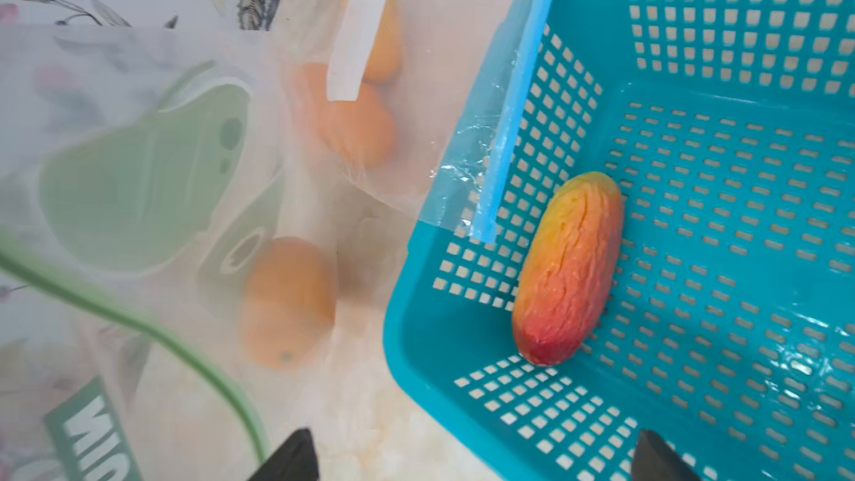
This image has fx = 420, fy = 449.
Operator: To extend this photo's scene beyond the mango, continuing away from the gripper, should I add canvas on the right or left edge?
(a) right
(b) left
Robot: (a)
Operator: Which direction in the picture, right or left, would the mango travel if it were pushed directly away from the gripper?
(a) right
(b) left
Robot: (a)
